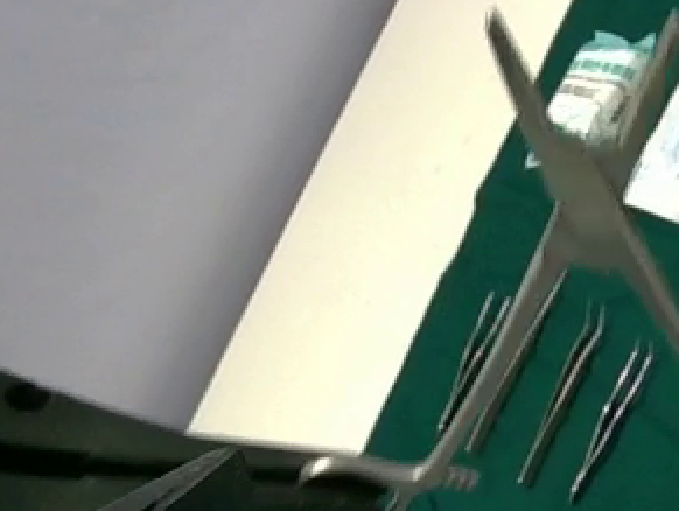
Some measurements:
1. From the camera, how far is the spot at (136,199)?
Its depth is about 0.813 metres.
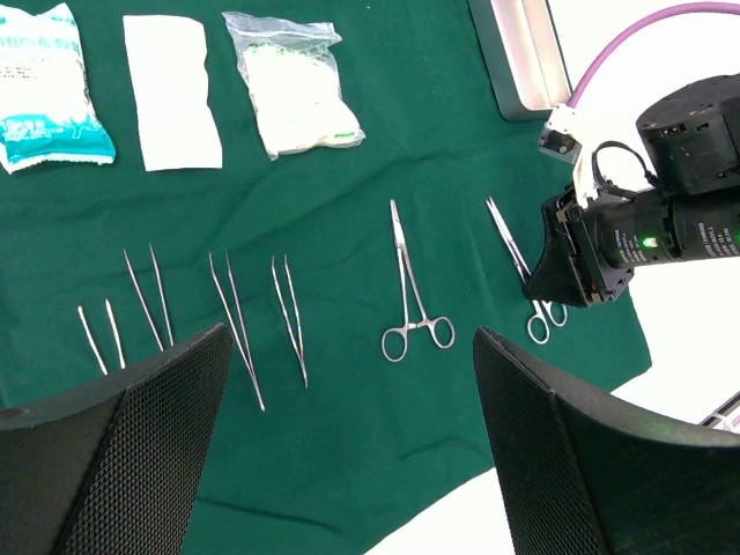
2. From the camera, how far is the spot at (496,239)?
Its depth is about 0.456 metres.
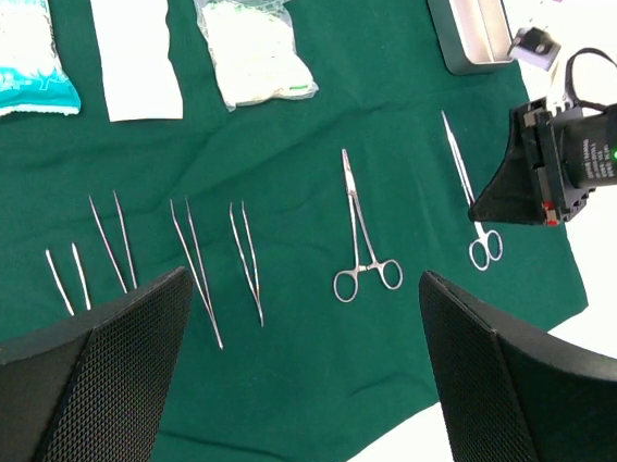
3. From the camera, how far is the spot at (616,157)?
Its depth is about 0.291 metres.
